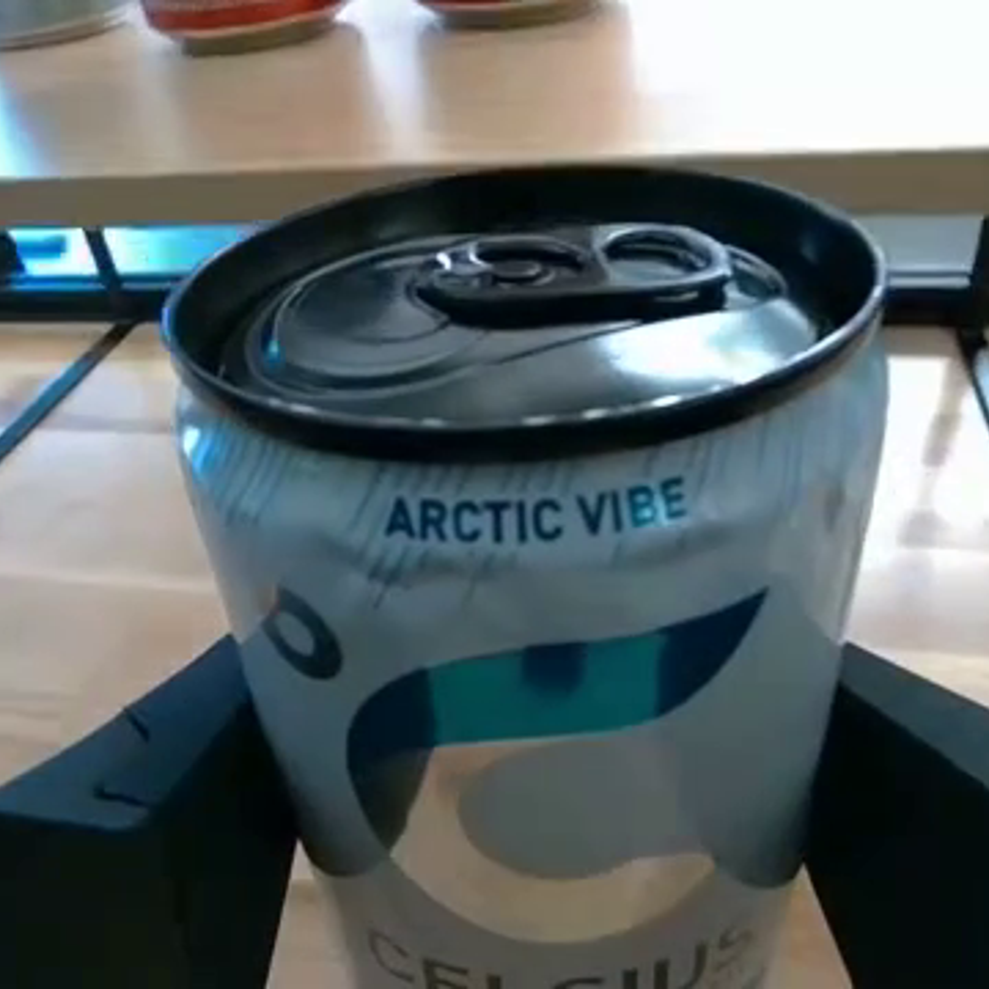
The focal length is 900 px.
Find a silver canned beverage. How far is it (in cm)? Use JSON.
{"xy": [594, 548], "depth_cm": 5.7}
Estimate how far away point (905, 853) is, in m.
0.077
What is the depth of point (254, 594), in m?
0.066
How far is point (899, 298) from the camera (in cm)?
38.3
